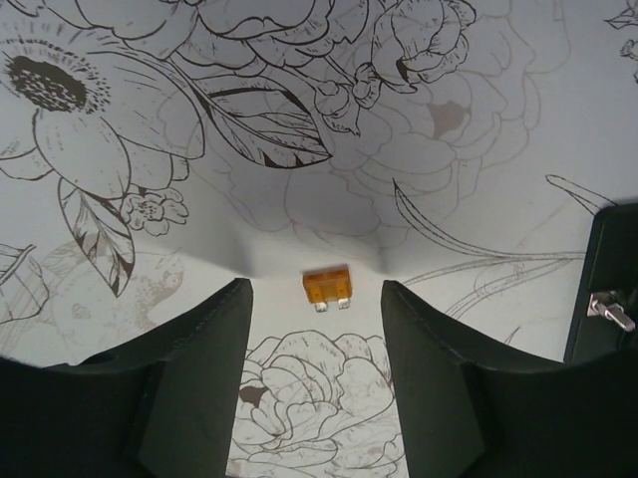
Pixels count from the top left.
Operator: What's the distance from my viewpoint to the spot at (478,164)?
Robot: 5.5 inches
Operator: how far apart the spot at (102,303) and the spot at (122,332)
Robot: 0.7 inches
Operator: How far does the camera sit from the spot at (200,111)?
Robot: 5.0 inches
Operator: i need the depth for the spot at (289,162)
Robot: 5.4 inches
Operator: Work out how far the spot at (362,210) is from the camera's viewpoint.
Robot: 5.8 inches
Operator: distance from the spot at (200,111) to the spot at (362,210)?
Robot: 2.6 inches
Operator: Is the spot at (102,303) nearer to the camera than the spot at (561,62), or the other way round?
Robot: the spot at (561,62)
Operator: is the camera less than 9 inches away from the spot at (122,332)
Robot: yes
